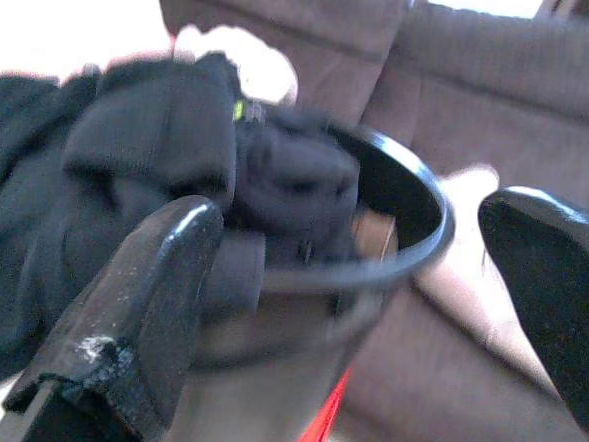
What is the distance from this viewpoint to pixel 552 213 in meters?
0.08

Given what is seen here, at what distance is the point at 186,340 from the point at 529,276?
73 mm

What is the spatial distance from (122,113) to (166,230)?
0.378 feet

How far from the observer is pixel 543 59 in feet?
3.06

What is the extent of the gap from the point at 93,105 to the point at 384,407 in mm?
683

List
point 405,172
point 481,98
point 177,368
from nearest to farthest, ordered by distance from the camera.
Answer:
point 177,368 → point 405,172 → point 481,98

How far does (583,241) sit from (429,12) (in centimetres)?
112.3

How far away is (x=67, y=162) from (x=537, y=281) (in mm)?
161

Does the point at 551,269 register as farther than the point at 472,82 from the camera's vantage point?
No

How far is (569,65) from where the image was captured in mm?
919

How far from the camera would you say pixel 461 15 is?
0.98 metres

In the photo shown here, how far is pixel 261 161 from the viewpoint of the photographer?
0.24 m

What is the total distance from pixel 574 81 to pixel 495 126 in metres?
0.18

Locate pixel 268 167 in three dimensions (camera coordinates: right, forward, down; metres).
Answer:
(-0.015, 0.237, -0.031)

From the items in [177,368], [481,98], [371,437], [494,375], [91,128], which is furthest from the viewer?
[481,98]

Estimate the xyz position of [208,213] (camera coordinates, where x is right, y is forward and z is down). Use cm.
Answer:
(-2.0, 9.4, -0.2)

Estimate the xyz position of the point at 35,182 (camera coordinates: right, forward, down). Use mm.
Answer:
(-108, 166, -16)

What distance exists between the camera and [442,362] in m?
0.65

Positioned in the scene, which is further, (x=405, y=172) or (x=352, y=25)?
(x=352, y=25)

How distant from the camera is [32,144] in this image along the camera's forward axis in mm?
185

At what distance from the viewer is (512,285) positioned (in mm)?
94

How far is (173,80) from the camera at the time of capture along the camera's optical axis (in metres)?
0.19

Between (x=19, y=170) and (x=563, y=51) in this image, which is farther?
(x=563, y=51)
